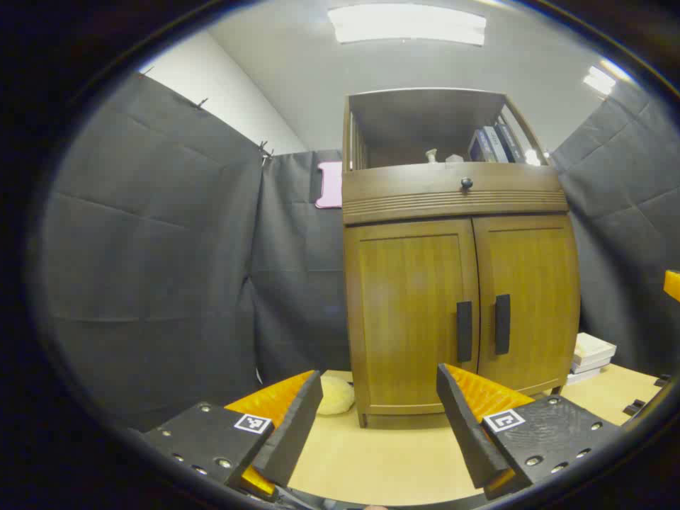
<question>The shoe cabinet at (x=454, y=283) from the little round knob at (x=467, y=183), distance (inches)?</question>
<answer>10.2 in</answer>
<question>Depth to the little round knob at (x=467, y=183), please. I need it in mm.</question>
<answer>432 mm</answer>
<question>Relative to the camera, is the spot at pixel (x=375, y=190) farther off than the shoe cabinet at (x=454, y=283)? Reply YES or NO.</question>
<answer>YES</answer>
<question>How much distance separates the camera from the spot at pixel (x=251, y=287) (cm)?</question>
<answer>116.4 cm</answer>
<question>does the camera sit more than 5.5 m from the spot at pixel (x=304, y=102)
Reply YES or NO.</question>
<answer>NO</answer>
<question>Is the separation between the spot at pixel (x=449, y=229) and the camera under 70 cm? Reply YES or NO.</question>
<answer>YES</answer>
